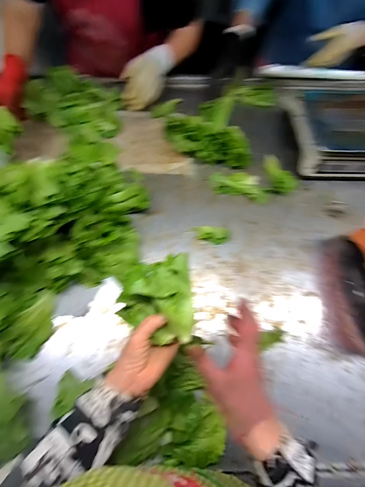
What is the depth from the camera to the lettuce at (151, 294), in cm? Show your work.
Edge pixels: (169, 255), (168, 343)
Actual size across the view ≈ 13.5 cm
Size in the image = √((169 - 168)² + (343 - 255)²) = 88 px
Focal length ≈ 240 px
Distance from the camera = focal length × actual size / size in the image = 240 × 13.5 / 88 = 36.8 cm
